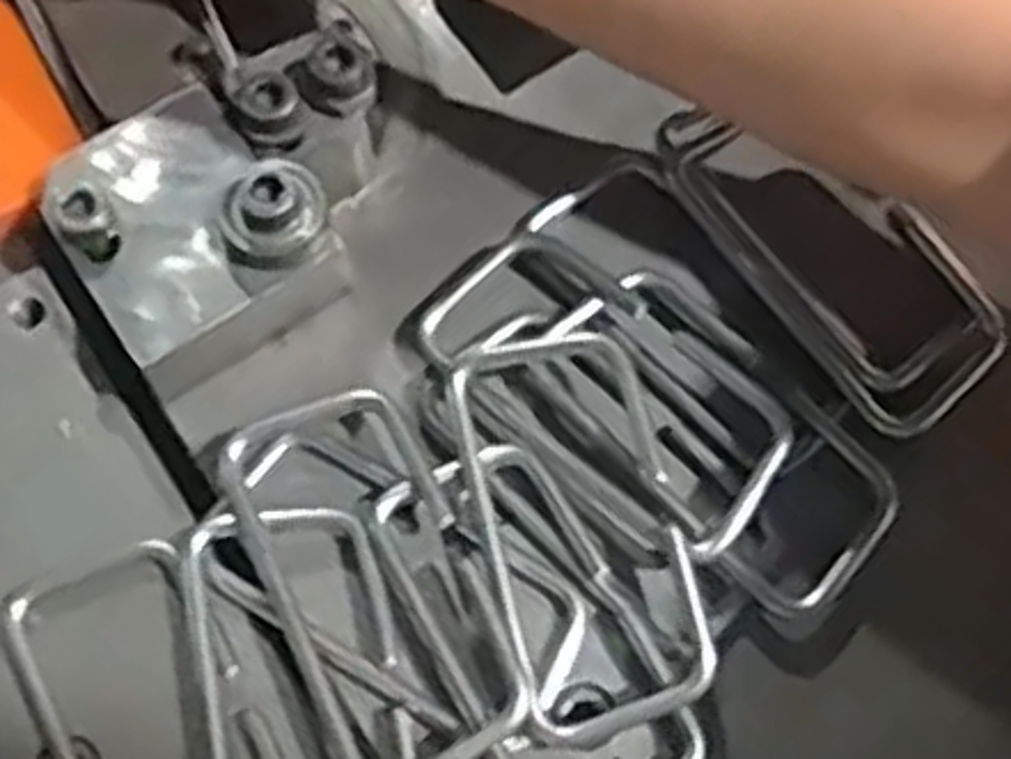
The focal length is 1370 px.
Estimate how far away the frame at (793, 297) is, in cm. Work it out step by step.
Edge pixels: (685, 111), (946, 418)
Physical size ≈ 11.6 cm
Apparent size = √((946 − 685)² + (418 − 111)²) = 403 px
Depth = focal length × physical size / apparent size = 1370 × 11.6 / 403 = 39.4 cm
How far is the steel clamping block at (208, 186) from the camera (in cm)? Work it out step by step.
Edge pixels: (74, 277), (377, 74)
Physical size ≈ 10.4 cm
Apparent size = √((377 − 74)² + (277 − 74)²) = 365 px
Depth = focal length × physical size / apparent size = 1370 × 10.4 / 365 = 39.0 cm
